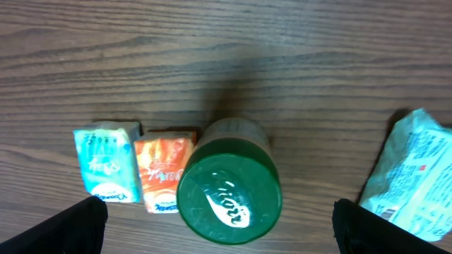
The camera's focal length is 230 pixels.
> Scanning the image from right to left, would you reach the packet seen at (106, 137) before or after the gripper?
After.
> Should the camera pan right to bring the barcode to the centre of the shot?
Yes.
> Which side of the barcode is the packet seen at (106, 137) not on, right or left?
Right.
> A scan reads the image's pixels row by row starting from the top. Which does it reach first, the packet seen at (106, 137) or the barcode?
The packet.
